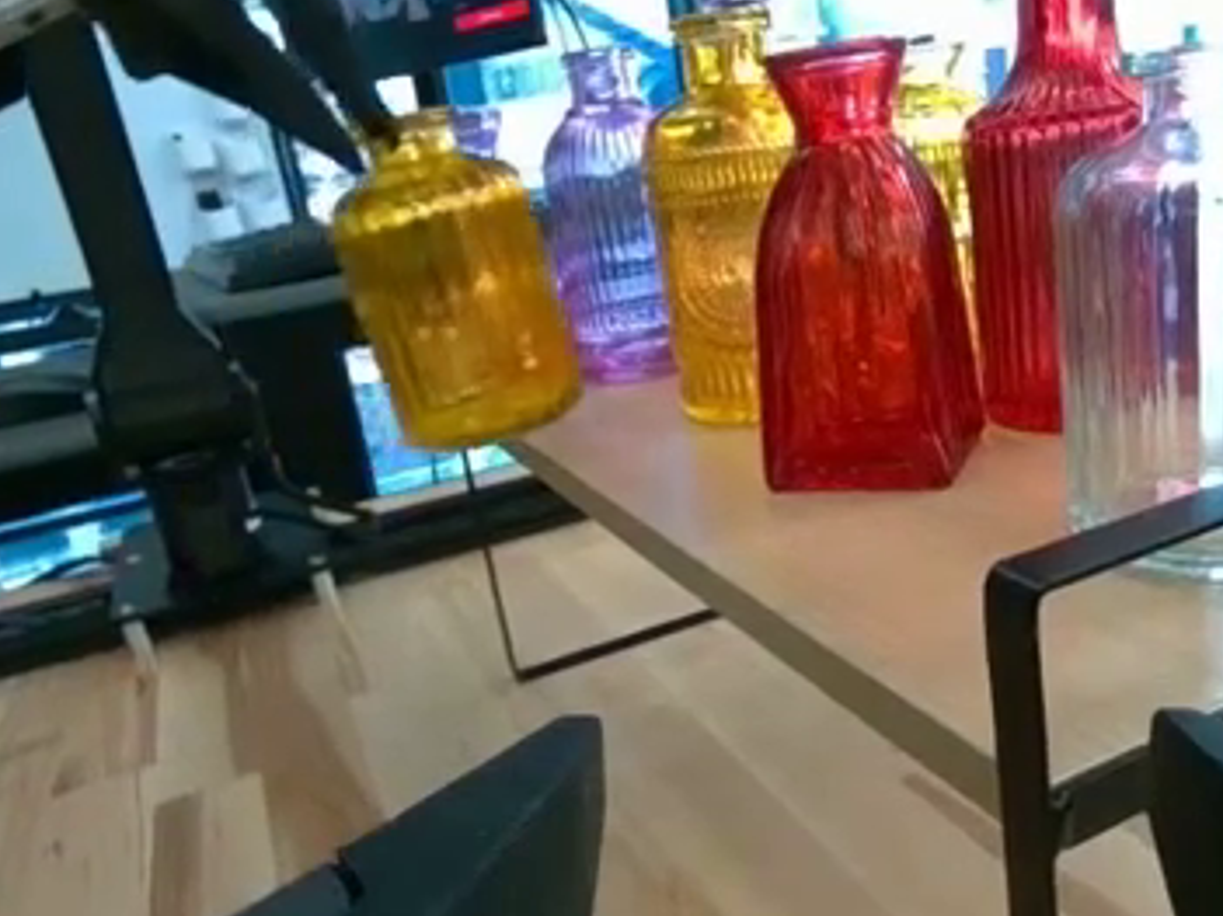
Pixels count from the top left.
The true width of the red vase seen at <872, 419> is 5.1 cm.
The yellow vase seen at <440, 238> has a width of 5.8 cm.
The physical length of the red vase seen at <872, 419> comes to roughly 11.0 cm.
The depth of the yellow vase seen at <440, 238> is 32.6 cm.
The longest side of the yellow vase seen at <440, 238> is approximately 9.3 cm.
